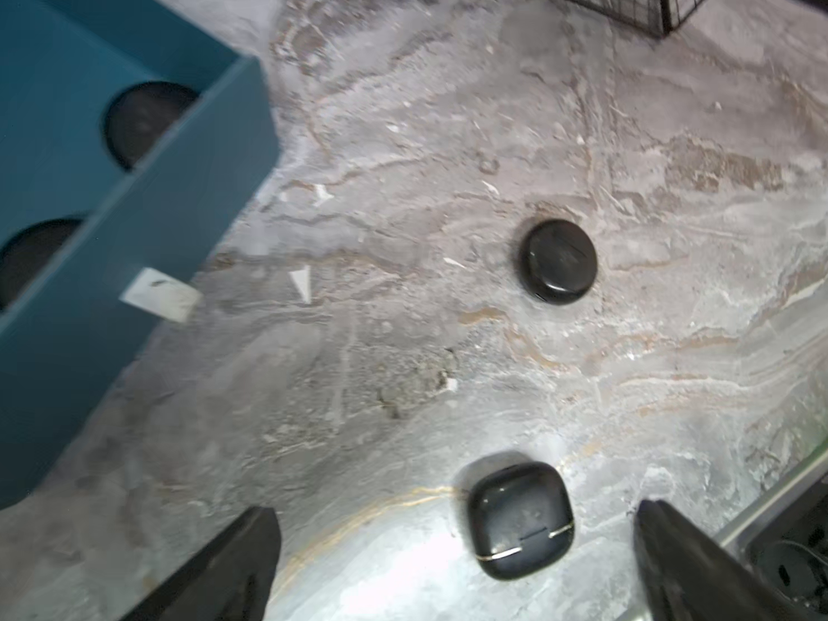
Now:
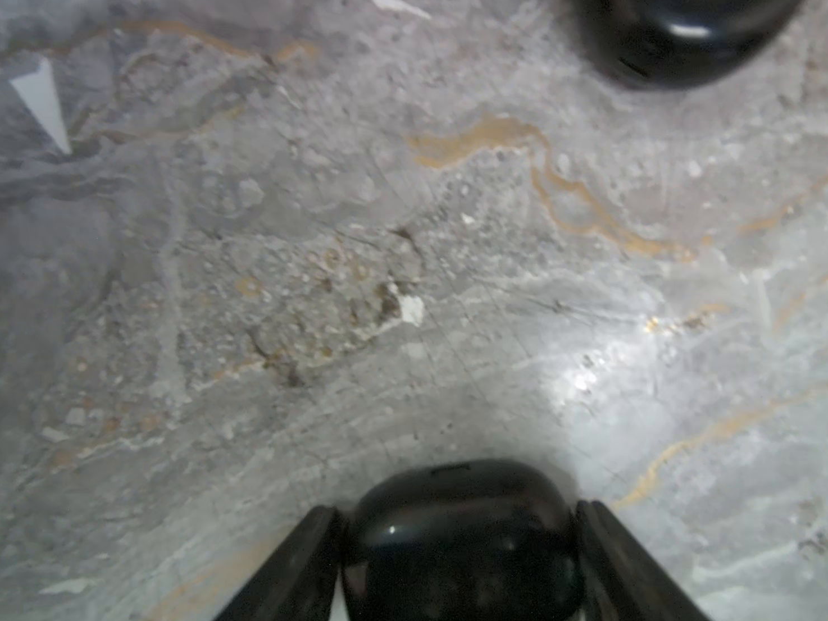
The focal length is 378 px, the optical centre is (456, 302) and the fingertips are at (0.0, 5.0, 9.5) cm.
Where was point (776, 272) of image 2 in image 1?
[601, 378]
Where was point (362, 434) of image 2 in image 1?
[425, 445]
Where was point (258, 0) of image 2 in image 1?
[399, 254]
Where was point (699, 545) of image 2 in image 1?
[581, 512]
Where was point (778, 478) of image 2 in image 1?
[613, 476]
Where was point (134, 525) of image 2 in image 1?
[300, 493]
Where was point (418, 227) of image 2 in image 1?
[456, 348]
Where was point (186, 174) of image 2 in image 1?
[360, 317]
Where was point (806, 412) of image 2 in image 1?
[620, 443]
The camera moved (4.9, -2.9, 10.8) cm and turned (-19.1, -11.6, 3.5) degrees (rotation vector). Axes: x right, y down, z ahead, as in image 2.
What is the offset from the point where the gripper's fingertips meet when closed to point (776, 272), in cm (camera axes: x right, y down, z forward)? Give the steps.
In image 1: (601, 378)
Lens distortion: small
Corrected for the turn = (601, 378) rotated by (19.1, 11.6, -3.5) degrees = (697, 239)
Shift in x = 697 - 776 = -79 px
Pixels from centre = 697 - 456 = 241 px
Depth = (focal length * move right - pixels from centre * move ahead) / shift = (378 * 4.9 - 241 * 10.8) / (-79) = (1852.2 - 2602.8) / (-79) = -750.6 / (-79) = 9.5 cm
Right of the camera = (x - centre x) * depth / focal length = (776 - 456) * 9.5 / 378 = 8.0 cm
Down from the camera = (y - centre y) * depth / focal length = (272 - 302) * 9.5 / 378 = -0.8 cm
From the fingertips = (right, down, depth) - fingertips = (8.0, -0.8, 9.5) - (0.0, 5.0, 9.5) = (8.0, -5.8, 0.0) cm
Between the fingers? no
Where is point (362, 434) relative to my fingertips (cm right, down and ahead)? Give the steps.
In image 1: (425, 445)
Lens distortion: small
Corrected for the turn = (425, 445) rotated by (19.1, 11.6, -3.5) degrees = (507, 312)
Shift in x = 507 - 362 = 145 px
Pixels from centre = 507 - 456 = 51 px
Depth = (focal length * move right - pixels from centre * move ahead) / shift = (378 * 4.9 - 51 * 10.8) / 145 = (1852.2 - 550.8) / 145 = 1301.4 / 145 = 9.0 cm
Right of the camera ~ -2.2 cm
Down from the camera ~ 2.9 cm
From the fingertips = (right, down, depth) - fingertips = (-2.2, 2.9, 9.0) - (0.0, 5.0, 9.5) = (-2.2, -2.1, -0.5) cm
Between the fingers? no
